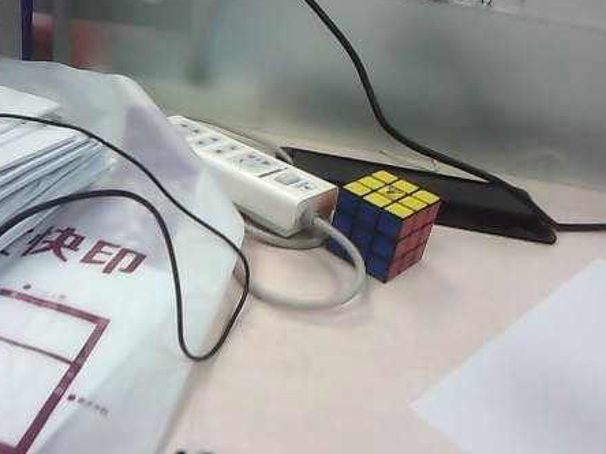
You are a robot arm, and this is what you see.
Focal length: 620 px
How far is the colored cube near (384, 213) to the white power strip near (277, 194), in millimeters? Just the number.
82
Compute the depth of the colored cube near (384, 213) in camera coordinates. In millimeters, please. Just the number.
447
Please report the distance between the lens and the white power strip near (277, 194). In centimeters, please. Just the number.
47.5
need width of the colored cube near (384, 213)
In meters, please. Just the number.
0.079
